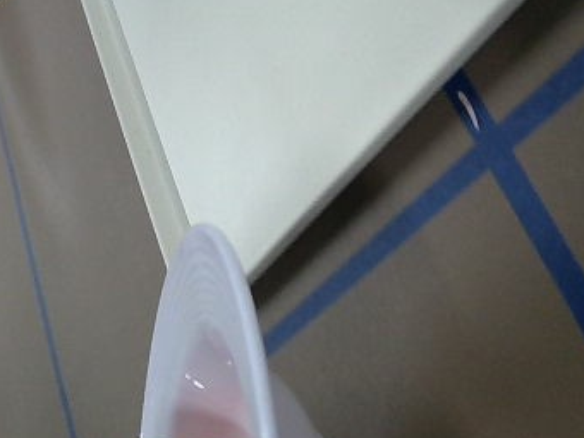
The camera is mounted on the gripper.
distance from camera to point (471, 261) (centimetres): 27.2
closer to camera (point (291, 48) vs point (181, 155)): point (291, 48)
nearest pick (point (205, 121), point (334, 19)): point (334, 19)
